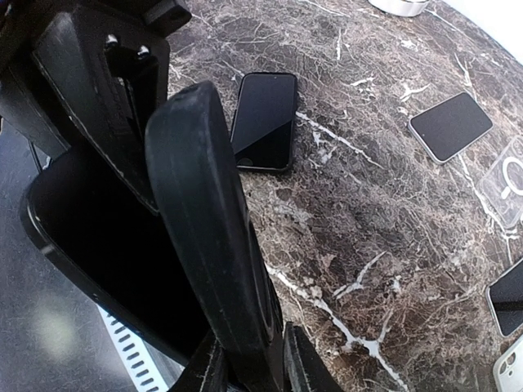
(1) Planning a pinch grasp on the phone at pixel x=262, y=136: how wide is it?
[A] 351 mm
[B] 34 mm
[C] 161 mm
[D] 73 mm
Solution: D
